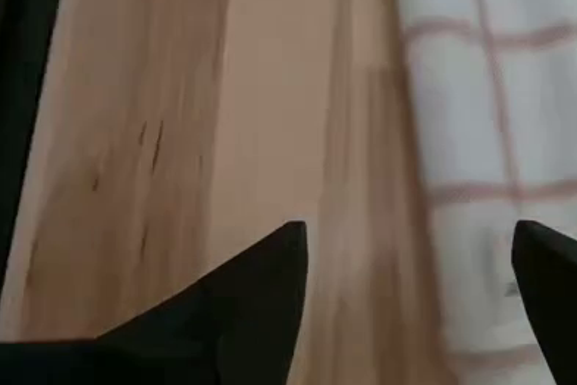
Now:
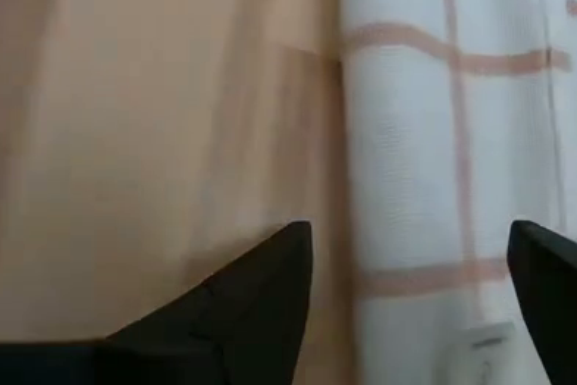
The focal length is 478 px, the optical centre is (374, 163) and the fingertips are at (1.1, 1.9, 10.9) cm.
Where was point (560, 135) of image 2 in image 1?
out of view
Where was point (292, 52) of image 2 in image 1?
[372, 71]
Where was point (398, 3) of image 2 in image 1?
[437, 2]
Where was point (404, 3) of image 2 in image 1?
[441, 2]
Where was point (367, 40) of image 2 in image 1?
[417, 34]
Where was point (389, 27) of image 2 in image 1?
[432, 22]
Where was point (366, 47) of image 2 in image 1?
[417, 40]
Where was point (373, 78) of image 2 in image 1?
[424, 62]
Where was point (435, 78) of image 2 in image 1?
[472, 57]
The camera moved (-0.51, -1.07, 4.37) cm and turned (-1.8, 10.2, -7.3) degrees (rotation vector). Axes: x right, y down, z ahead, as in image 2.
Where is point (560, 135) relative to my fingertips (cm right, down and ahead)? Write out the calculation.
In image 1: out of view, so can't triangulate
Depth by eye: about 14.8 cm
Right of the camera = (x - centre x) * depth / focal length = (560 - 374) * 14.8 / 478 = 5.8 cm
Down from the camera = (y - centre y) * depth / focal length = (135 - 163) * 14.8 / 478 = -0.9 cm
Offset = (right, down, depth) - fingertips = (5.8, -0.9, 14.8) - (1.1, 1.9, 10.9) = (4.7, -2.8, 3.9) cm
Would closing now pinch that exact spot? no
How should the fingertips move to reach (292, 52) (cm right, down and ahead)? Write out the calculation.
In image 1: (372, 71)
Lens distortion: small
With the camera's turn undone = (372, 71) rotated by (1.8, -10.2, 7.3) degrees = (299, 49)
Disparity in x = 299 - 292 = 7 px, too small to triangulate
Depth by eye: about 12.0 cm
Right of the camera = (x - centre x) * depth / focal length = (292 - 374) * 12.0 / 478 = -2.1 cm
Down from the camera = (y - centre y) * depth / focal length = (52 - 163) * 12.0 / 478 = -2.8 cm
Offset = (right, down, depth) - fingertips = (-2.1, -2.8, 12.0) - (1.1, 1.9, 10.9) = (-3.2, -4.7, 1.1) cm
Would closing now pinch that exact spot? no
